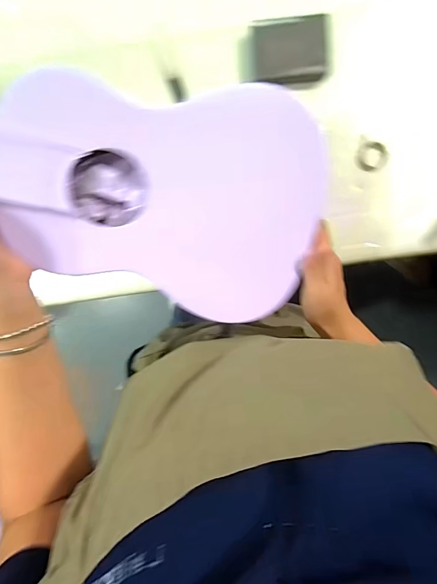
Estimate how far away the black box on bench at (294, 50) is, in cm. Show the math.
Edges: (249, 49), (329, 49)
Actual size ≈ 10.2 cm
Size in the image = 329 − 249 = 80 px
Focal length ≈ 340 px
Depth = focal length × actual size / size in the image = 340 × 10.2 / 80 = 43.3 cm
